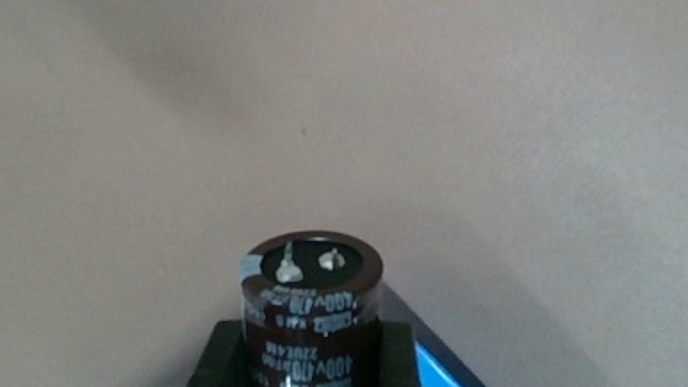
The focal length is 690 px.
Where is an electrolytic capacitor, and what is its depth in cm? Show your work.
Location: (311, 359)
Edges: (246, 354), (378, 354)
Size in the image = 378 - 246 = 132 px
Actual size ≈ 2.7 cm
Distance from the camera = focal length × actual size / size in the image = 690 × 2.7 / 132 = 14.1 cm
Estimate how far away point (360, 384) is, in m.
0.141
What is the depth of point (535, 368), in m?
0.312
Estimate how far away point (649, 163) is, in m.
0.284
